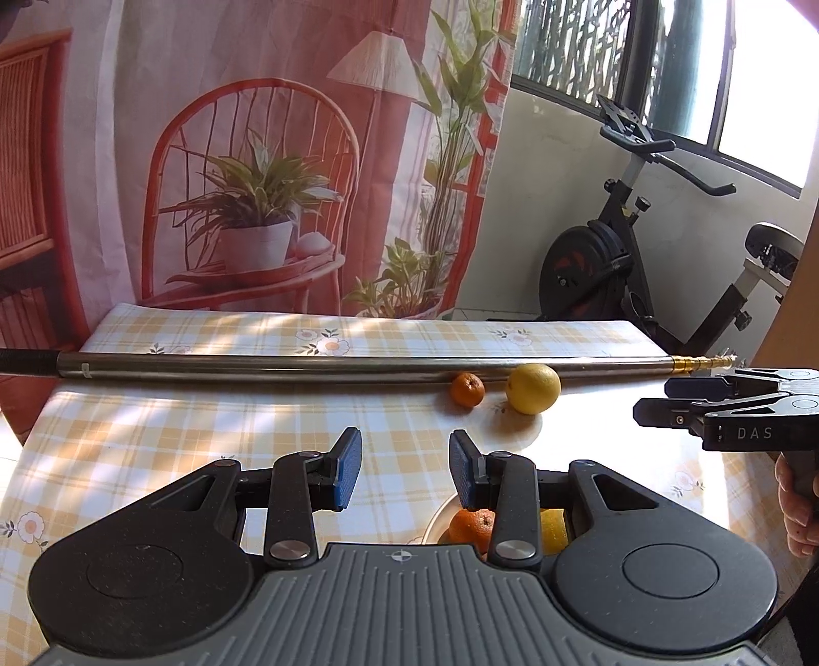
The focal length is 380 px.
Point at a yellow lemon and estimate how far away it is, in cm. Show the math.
Pixel: (533, 384)
Opposite edges: (533, 363), (533, 414)
Apparent span = 414 − 363 = 51 px
Actual span ≈ 5.3 cm
Distance from the camera = focal length × actual span / apparent span = 380 × 5.3 / 51 = 39.5 cm
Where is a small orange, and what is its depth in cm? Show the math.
Pixel: (467, 392)
Opposite edges: (451, 382), (483, 398)
Apparent span = √((483 − 451)² + (398 − 382)²) = 36 px
Actual span ≈ 3.5 cm
Distance from the camera = focal length × actual span / apparent span = 380 × 3.5 / 36 = 36.9 cm
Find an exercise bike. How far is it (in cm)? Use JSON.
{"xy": [593, 276], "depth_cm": 119.7}
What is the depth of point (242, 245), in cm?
58.2
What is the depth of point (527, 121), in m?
1.25
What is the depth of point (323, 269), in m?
0.75
